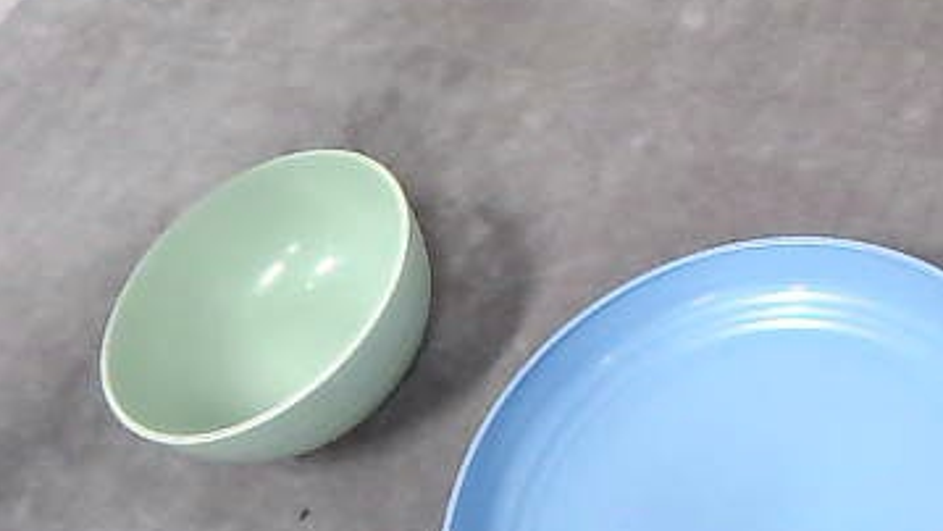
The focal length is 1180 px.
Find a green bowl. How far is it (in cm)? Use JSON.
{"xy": [269, 319], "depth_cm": 52.4}
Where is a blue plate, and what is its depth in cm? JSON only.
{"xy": [805, 429], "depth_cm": 38.4}
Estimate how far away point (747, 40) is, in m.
0.506
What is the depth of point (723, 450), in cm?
39.0
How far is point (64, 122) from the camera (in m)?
0.686
